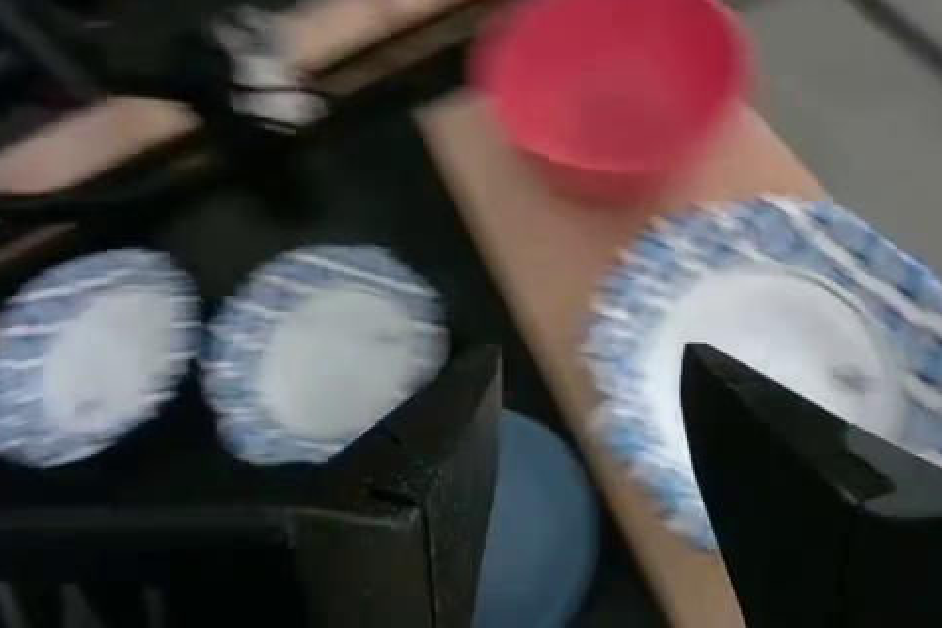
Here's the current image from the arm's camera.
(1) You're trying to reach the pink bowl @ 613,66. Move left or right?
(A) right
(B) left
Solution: A
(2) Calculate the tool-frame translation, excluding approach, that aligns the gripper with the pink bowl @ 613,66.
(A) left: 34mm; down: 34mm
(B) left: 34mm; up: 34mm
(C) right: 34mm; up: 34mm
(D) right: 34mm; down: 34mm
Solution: C
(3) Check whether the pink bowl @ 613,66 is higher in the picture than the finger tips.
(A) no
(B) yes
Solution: B
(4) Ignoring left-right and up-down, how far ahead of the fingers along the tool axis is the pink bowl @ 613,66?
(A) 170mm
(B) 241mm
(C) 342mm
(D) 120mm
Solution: C
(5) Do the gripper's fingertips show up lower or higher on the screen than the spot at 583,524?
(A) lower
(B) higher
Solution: B
